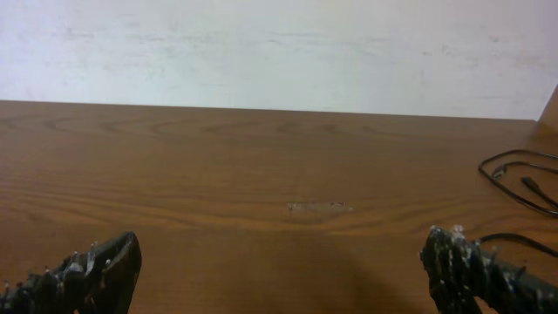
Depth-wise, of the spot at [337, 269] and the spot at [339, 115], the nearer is the spot at [337, 269].
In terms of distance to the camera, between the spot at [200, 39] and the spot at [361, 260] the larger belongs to the spot at [200, 39].
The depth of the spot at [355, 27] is 53.0 centimeters.
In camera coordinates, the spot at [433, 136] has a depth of 53.1 centimeters.
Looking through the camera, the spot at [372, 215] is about 34.7 centimeters away.
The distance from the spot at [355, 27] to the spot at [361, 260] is 42.7 centimeters.
